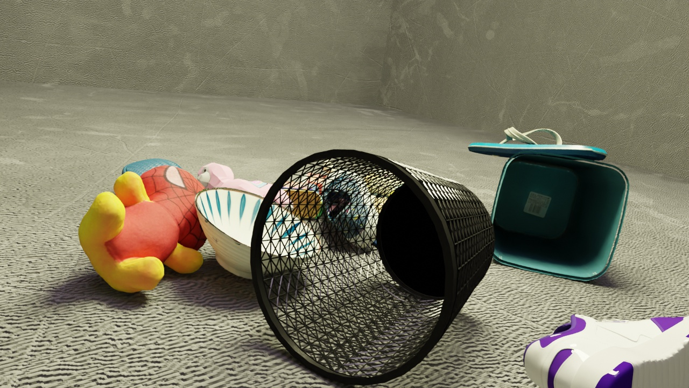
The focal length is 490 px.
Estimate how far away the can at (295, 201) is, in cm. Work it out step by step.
Opposite edges: (274, 200), (322, 200)
Real span across the view ≈ 8.9 cm
Span in pixels = 322 − 274 = 48 px
Distance from the camera = focal length × real span ÷ span in pixels = 490 × 8.9 ÷ 48 = 90.9 cm
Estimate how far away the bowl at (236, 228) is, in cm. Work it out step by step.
Opposite edges: (204, 233), (314, 234)
Real span across the view ≈ 14.6 cm
Span in pixels = √((314 − 204)² + (234 − 233)²) = 110 px
Distance from the camera = focal length × real span ÷ span in pixels = 490 × 14.6 ÷ 110 = 65.0 cm
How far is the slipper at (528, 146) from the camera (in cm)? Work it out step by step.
Opposite edges: (467, 146), (605, 150)
Real span across the view ≈ 26.1 cm
Span in pixels = √((605 − 467)² + (150 − 146)²) = 138 px
Distance from the camera = focal length × real span ÷ span in pixels = 490 × 26.1 ÷ 138 = 92.7 cm
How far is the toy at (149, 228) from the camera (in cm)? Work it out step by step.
Opposite edges: (149, 169), (148, 290)
Real span across the view ≈ 15.5 cm
Span in pixels = √((149 − 148)² + (290 − 169)²) = 121 px
Distance from the camera = focal length × real span ÷ span in pixels = 490 × 15.5 ÷ 121 = 62.8 cm
